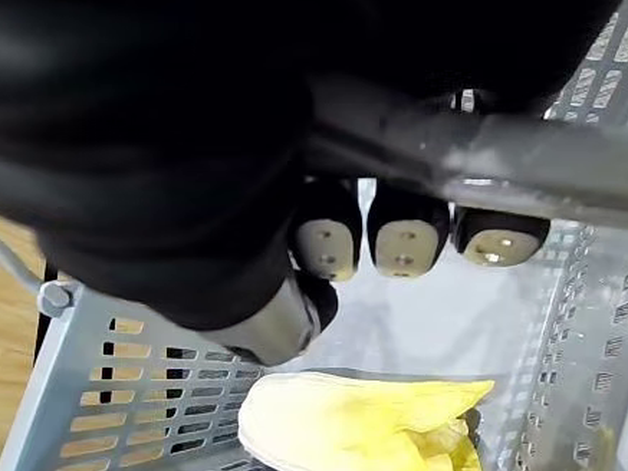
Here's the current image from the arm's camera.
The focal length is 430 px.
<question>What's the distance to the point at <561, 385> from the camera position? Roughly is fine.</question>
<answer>19 cm</answer>
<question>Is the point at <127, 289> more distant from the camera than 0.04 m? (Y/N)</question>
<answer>Y</answer>
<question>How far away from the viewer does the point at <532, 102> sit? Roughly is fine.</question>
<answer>6 cm</answer>
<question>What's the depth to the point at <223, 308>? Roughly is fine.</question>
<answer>7 cm</answer>
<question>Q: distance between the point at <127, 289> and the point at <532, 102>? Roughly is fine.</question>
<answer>6 cm</answer>
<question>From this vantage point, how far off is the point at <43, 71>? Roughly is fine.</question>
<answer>4 cm</answer>
